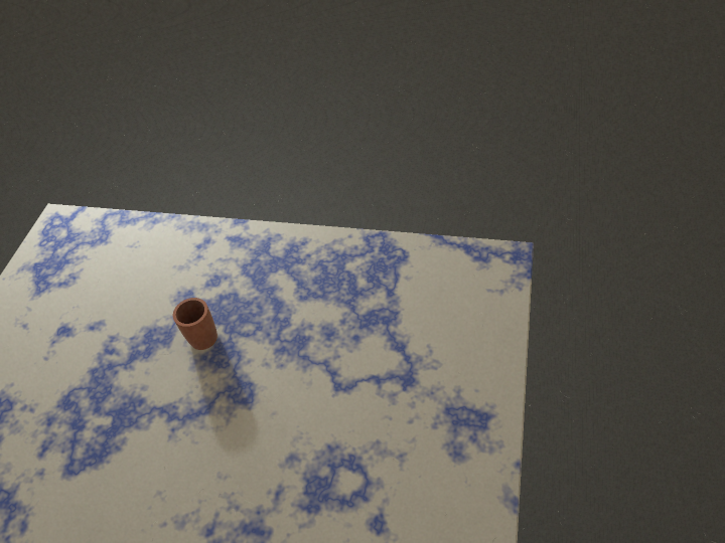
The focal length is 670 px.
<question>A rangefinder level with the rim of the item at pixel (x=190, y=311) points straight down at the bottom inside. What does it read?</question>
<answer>Approx. 5.5 cm.</answer>
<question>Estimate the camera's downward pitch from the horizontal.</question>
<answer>Approx. 51°.</answer>
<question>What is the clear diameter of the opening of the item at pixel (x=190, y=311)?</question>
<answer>Approx. 3.7 cm.</answer>
